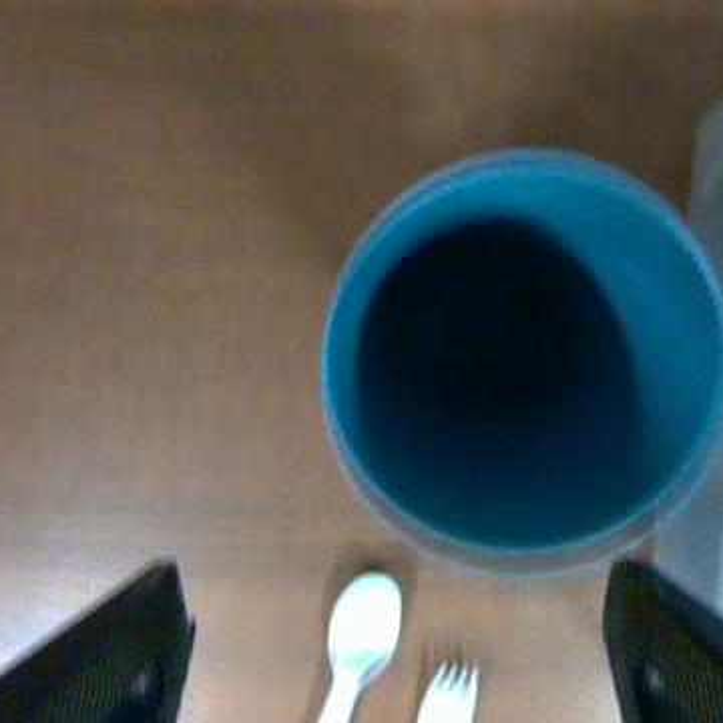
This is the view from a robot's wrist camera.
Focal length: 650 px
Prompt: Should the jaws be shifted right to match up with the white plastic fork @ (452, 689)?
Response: yes

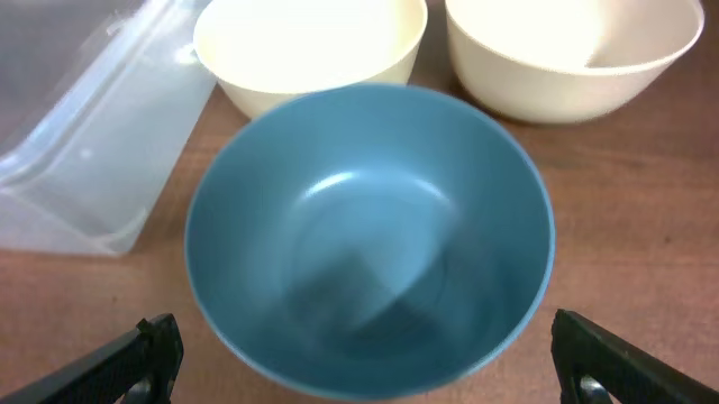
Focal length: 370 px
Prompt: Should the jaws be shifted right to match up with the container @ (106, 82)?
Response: no

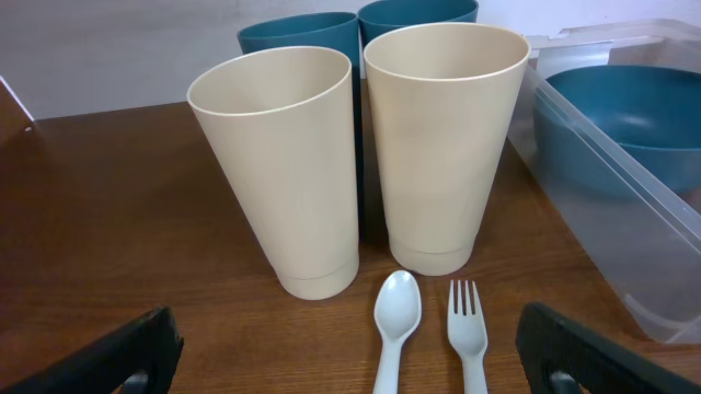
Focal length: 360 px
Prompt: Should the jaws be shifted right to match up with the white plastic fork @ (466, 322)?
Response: yes

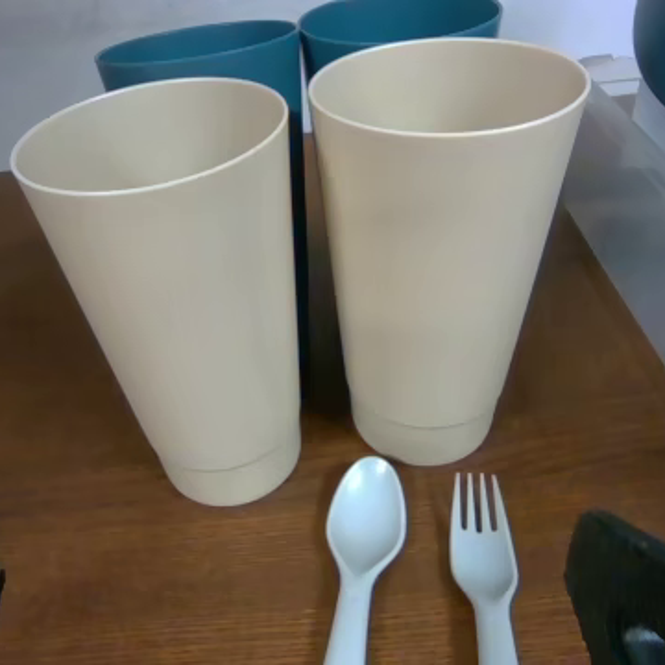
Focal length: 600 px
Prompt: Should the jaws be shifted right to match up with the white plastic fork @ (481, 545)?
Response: yes

